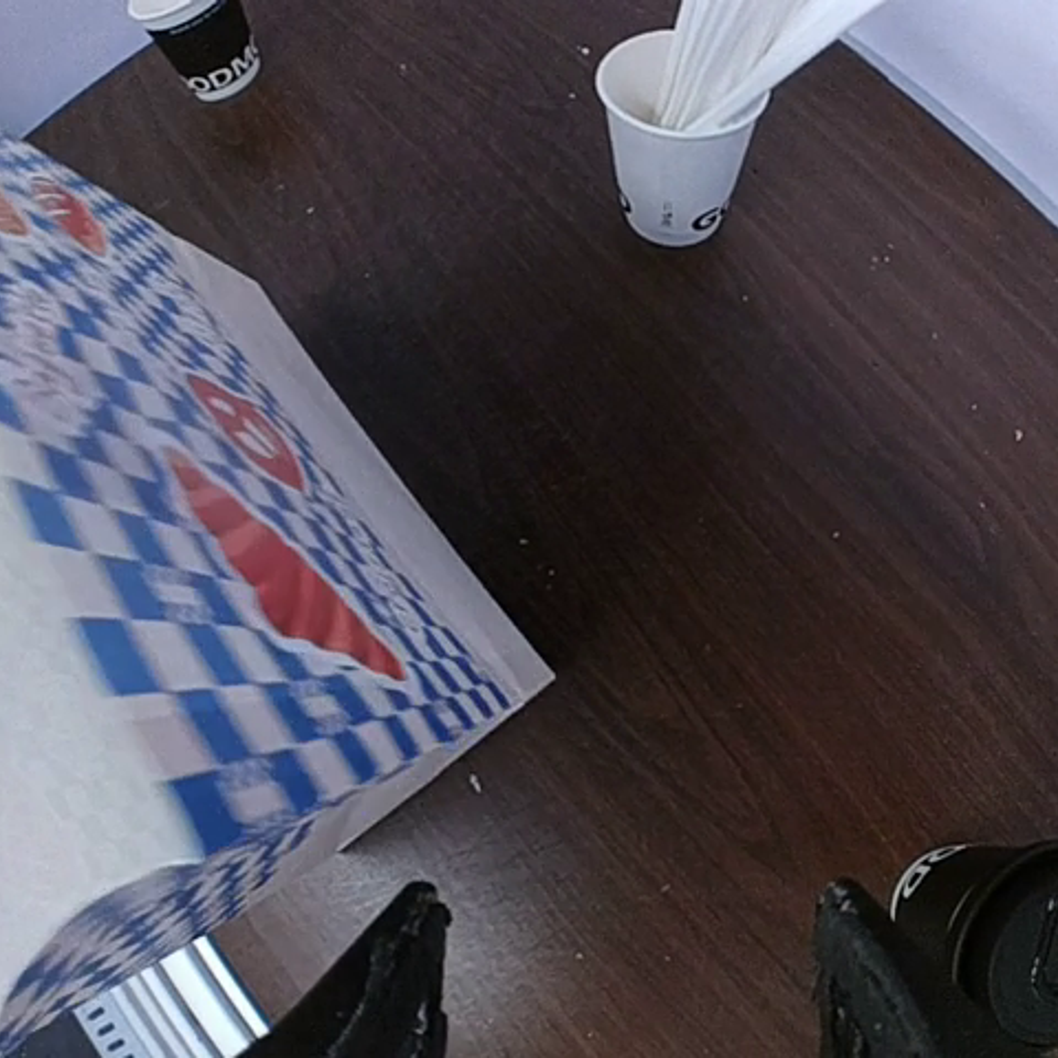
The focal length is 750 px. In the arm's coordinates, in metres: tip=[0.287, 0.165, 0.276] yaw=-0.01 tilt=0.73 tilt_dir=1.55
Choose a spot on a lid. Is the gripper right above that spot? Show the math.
Lid: at (1052, 946)
Where the gripper would land: (627, 809)
Error right in the image ≈ 0.157 m
Error up in the image ≈ -0.060 m
Image right, in the arm's axes = (cos(yaw), sin(yaw)) = (cos(-0.01), sin(-0.01)) = (1.000, -0.010)
Image up, in the arm's axes = (-sin(yaw), cos(yaw)) = (0.010, 1.000)
Move = error right * image right + error up * image up = 0.157 * (1.000, -0.010) + (-0.060) * (0.010, 1.000) = (0.156, -0.062) m
Target = tip + move = (0.287, 0.165) + (0.156, -0.062) = (0.443, 0.103) m
Length of the move = sqrt(0.156^2 + (-0.062)^2) = 0.168 m
Lined up (within 0.02 m)? 0.168 >= 0.02, so no
